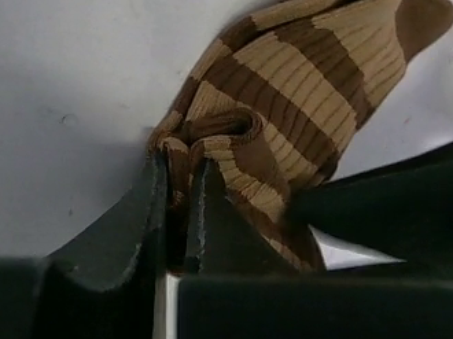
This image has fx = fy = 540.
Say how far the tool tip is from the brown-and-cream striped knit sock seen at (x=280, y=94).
roughly 0.037 m
